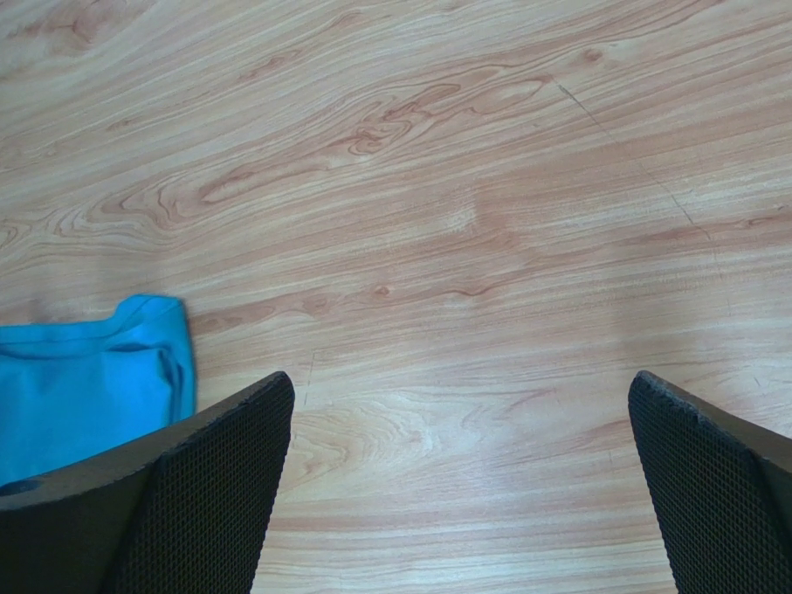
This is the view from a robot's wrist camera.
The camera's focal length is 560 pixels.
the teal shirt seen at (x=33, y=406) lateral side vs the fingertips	left
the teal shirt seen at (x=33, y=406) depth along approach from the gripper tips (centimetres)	12.6
